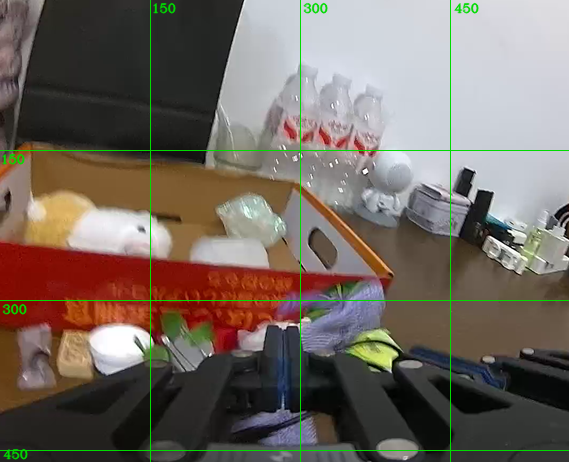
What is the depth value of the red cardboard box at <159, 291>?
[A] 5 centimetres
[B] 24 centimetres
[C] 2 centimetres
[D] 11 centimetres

B

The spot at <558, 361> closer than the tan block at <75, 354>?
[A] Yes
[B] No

A

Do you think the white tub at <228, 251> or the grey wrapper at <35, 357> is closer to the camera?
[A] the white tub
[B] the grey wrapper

B

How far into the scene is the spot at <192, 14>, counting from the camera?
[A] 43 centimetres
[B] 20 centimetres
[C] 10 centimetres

A

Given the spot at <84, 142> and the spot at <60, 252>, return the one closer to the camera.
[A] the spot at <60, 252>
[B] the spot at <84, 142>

A

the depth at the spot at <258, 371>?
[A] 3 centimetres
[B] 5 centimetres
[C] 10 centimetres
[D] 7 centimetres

C

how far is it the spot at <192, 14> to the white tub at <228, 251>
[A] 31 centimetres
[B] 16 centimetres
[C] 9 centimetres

A

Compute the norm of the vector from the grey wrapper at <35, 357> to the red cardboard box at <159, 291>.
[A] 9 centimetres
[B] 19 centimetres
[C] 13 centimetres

A

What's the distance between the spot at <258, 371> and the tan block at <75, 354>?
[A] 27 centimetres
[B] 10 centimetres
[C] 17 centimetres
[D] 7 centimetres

C

